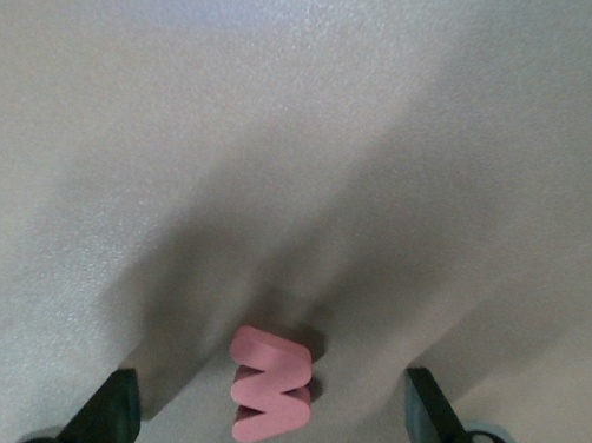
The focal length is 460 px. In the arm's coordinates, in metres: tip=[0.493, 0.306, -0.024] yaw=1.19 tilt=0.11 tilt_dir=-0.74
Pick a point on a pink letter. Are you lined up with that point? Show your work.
Pink letter: pixel (271, 387)
Spot straight below the gripper: (273, 375)
Offset right in the picture ≈ 0.002 m
Offset up in the picture ≈ 0.013 m, after correcting for the viewing angle (in raw pixels, the point is below the landing spot)
Picture right, in the arm's axes = (cos(yaw), sin(yaw)) = (cos(1.19), sin(1.19)) = (0.372, 0.928)
Picture up, in the arm's axes = (-sin(yaw), cos(yaw)) = (-0.928, 0.372)
Move = offset right × picture right + offset up × picture up = 0.002 × (0.372, 0.928) + 0.013 × (-0.928, 0.372) = (-0.011, 0.007) m
Target = tip + move = (0.493, 0.306) + (-0.011, 0.007) = (0.482, 0.313) m
Distance to move = √((-0.011)² + 0.007²) = 0.013 m
Lined up (within 0.02 m)? 0.013 < 0.02, so yes
